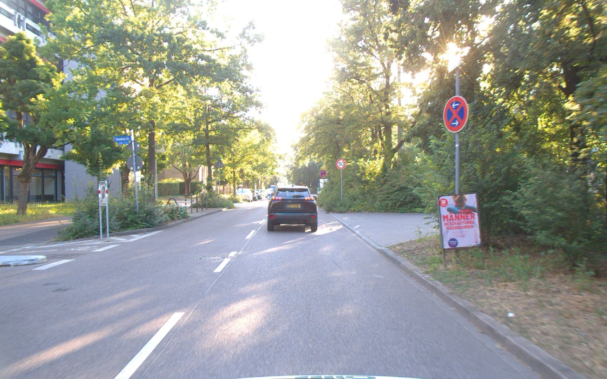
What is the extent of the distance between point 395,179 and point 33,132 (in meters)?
17.8

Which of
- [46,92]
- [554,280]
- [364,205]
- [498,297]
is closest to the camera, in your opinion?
[498,297]

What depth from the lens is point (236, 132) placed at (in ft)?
128

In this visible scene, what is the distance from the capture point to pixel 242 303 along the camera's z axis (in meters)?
6.98

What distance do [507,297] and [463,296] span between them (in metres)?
0.66

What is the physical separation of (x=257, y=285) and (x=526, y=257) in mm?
4771

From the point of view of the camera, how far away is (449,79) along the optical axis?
34.9 ft

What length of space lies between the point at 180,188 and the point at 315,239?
65.1 meters

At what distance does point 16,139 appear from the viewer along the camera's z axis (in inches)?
857

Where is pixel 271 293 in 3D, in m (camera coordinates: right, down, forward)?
(-0.55, 1.53, 7.64)

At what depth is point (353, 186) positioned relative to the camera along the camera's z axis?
3306cm

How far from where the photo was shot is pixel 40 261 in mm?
10745

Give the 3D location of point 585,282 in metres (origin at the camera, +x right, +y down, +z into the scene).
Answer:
(3.48, 1.15, 6.40)

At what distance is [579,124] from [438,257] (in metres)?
4.54

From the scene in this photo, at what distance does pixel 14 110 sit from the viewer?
23355 mm

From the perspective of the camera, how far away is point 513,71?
27.6 ft

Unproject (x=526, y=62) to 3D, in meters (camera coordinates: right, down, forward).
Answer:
(3.60, -1.96, 8.43)

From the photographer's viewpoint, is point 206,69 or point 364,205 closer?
point 206,69

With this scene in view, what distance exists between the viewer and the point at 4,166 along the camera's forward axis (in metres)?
37.1

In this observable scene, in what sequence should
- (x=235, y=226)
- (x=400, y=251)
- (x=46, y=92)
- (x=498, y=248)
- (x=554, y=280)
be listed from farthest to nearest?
1. (x=46, y=92)
2. (x=235, y=226)
3. (x=400, y=251)
4. (x=498, y=248)
5. (x=554, y=280)

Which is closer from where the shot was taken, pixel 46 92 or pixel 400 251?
pixel 400 251

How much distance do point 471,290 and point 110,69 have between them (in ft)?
62.9

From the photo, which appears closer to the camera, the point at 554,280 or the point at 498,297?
the point at 498,297
